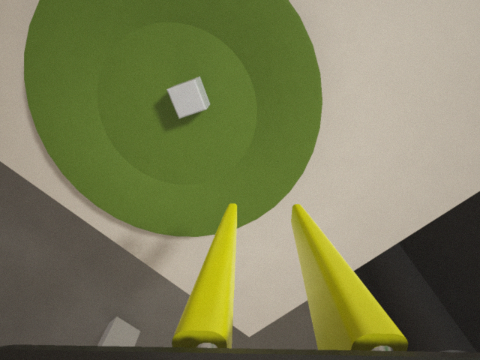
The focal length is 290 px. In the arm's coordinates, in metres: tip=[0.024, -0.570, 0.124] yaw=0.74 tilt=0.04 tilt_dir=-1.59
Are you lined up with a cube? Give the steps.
Cube: pixel (189, 97)
Where the gripper would land: (260, 144)
Error right in the image ≈ -0.053 m
Error up in the image ≈ 0.040 m
Image right, in the arm's axes = (cos(yaw), sin(yaw)) = (cos(0.74), sin(0.74)) = (0.738, 0.674)
Image up, in the arm's axes = (-sin(yaw), cos(yaw)) = (-0.674, 0.738)
Move = error right × image right + error up × image up = -0.053 × (0.738, 0.674) + 0.040 × (-0.674, 0.738) = (-0.066, -0.006) m
Target = tip + move = (0.024, -0.570) + (-0.066, -0.006) = (-0.042, -0.576) m
Distance to move = √((-0.066)² + (-0.006)²) = 0.066 m
Lined up (within 0.02 m)? 0.066 ≥ 0.02, so no
